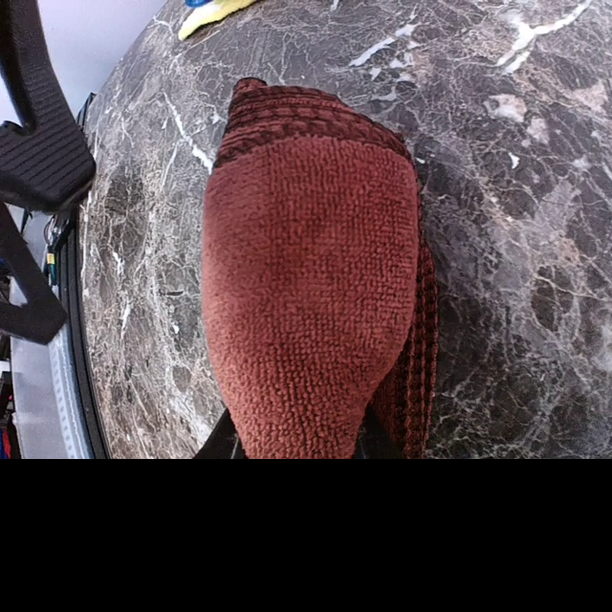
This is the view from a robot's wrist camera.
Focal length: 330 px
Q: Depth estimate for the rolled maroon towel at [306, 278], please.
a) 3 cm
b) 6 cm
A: b)
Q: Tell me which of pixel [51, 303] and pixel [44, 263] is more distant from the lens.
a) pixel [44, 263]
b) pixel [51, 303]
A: a)
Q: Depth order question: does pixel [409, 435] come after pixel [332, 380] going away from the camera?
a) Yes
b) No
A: a)
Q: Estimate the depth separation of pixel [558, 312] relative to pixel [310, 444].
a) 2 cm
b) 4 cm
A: a)
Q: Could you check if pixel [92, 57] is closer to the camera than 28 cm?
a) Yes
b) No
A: b)
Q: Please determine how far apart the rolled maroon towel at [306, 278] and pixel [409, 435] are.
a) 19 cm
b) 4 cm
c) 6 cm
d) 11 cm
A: c)
